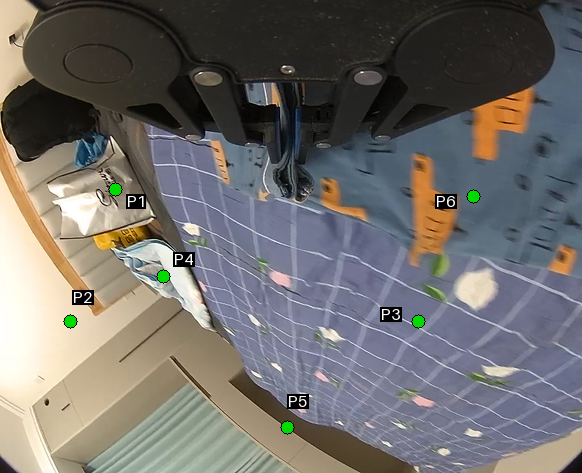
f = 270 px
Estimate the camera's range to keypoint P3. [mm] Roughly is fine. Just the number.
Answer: 279
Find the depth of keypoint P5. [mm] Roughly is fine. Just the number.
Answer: 1362
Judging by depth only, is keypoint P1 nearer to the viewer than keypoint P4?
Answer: yes
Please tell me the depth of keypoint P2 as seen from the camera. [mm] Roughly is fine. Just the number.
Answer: 1482
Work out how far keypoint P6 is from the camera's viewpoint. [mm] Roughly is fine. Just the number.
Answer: 168
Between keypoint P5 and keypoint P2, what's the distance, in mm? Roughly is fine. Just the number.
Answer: 1749
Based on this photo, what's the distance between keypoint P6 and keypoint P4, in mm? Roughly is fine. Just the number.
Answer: 1235
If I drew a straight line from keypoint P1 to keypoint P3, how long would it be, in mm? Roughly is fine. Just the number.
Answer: 869
